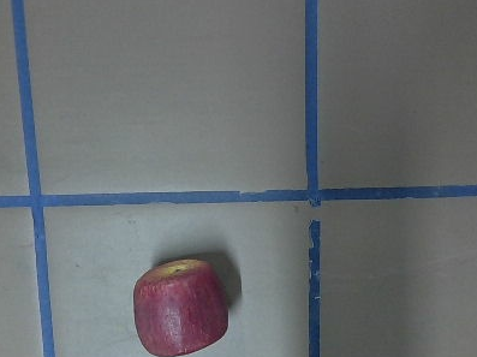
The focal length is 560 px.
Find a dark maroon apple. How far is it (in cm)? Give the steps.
Pixel: (179, 296)
Endpoints: (135, 320), (225, 294)
Size in pixels = √((225 − 135)² + (320 − 294)²) = 94 px
True size ≈ 7.3 cm
Distance from the camera = focal length × true size / size in pixels = 560 × 7.3 / 94 = 43.5 cm
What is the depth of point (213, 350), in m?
0.502
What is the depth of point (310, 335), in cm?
49.8
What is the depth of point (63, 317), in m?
0.500
